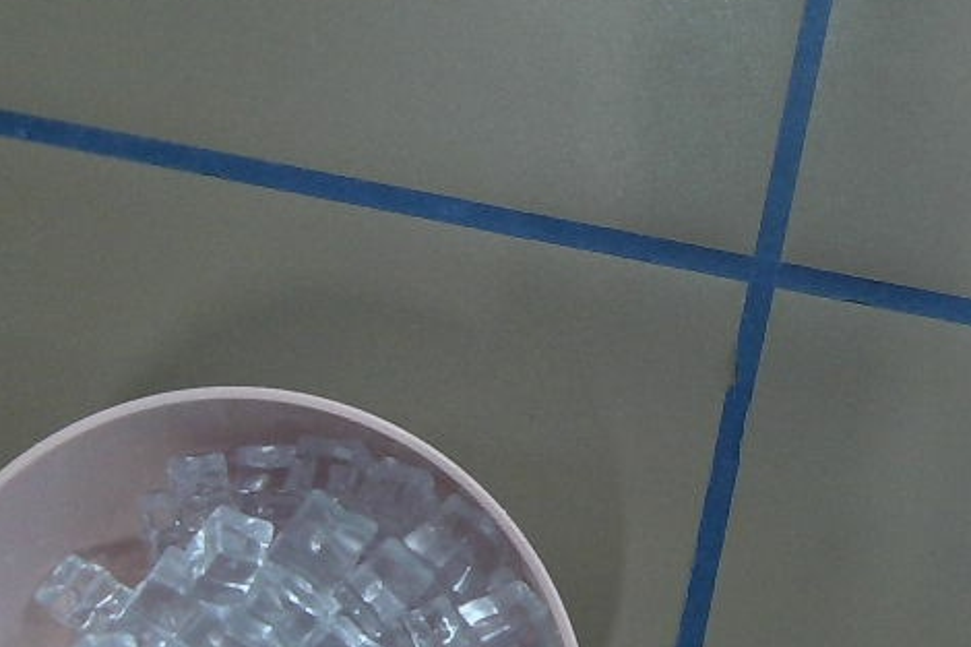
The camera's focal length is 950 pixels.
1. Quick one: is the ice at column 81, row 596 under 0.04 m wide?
yes
